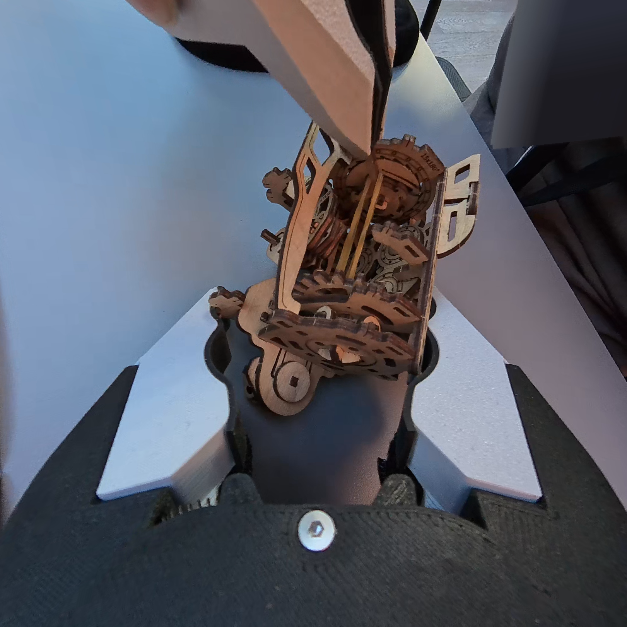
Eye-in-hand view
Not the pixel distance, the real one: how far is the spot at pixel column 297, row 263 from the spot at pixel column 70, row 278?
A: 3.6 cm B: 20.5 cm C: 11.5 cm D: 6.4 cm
C
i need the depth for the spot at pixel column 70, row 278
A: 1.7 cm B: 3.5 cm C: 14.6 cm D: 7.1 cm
C
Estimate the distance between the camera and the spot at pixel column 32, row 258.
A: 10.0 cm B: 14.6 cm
B
